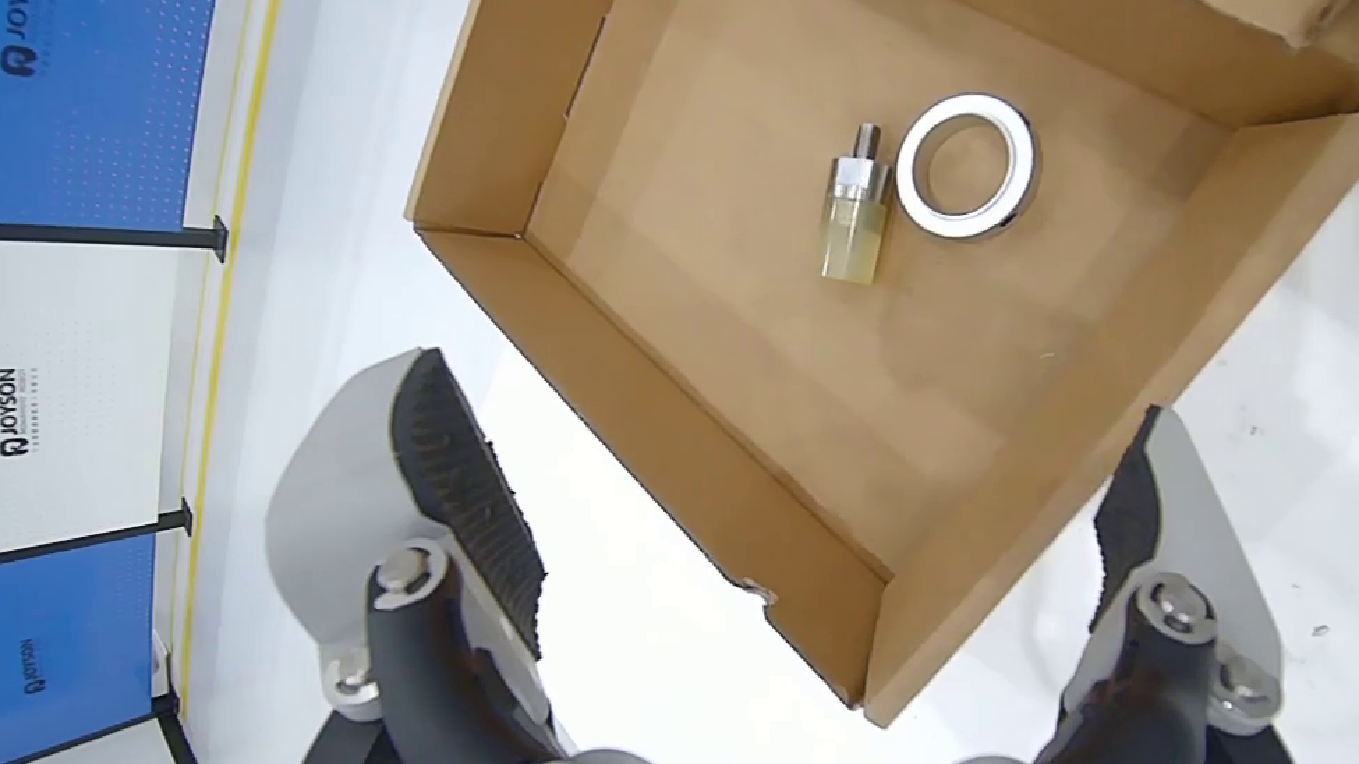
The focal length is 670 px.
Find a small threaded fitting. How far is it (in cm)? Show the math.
Position in the image: (853, 212)
Opposite edges: (844, 280), (870, 124)
Apparent size = √((870 − 844)² + (280 − 124)²) = 158 px
Real size ≈ 6.0 cm
Distance = focal length × real size / apparent size = 670 × 6.0 / 158 = 25.4 cm
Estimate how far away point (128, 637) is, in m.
2.659
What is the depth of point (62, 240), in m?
1.790
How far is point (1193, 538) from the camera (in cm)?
9.0
